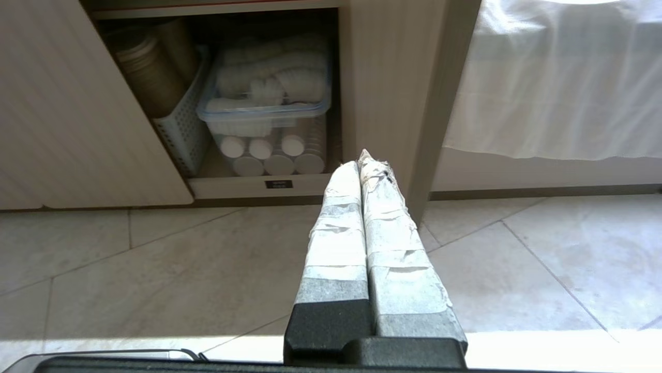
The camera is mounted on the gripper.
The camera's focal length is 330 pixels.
Give a pixel on a white cloth, and its distance along the optical axis in centimetres.
(558, 83), 60.7 centimeters

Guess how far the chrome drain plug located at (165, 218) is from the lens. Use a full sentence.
I can't find the chrome drain plug in this picture.

Point to a white basket, then give the depth in centimetres.
(180, 129), 80.3 centimeters

Compute the depth of point (274, 177) in camera coordinates. Use a full sentence.
The scene depth at point (274, 177) is 84.7 centimeters.

